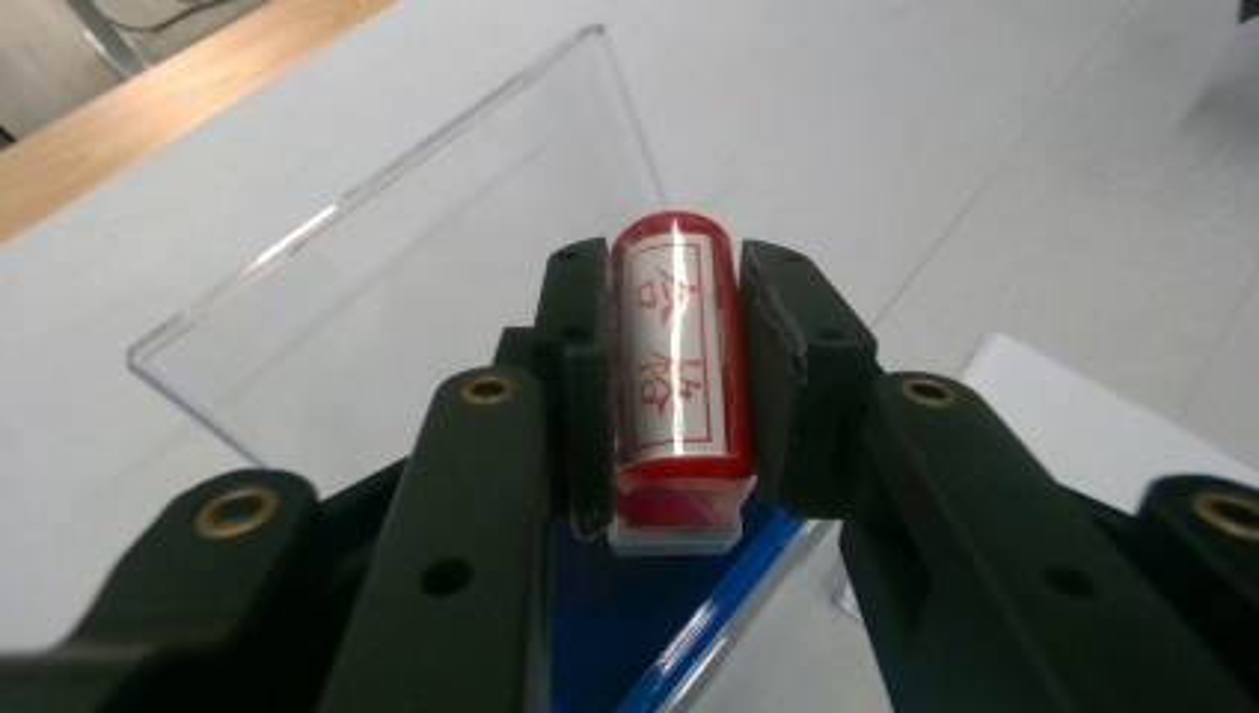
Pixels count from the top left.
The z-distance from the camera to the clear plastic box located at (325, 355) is 235 mm.
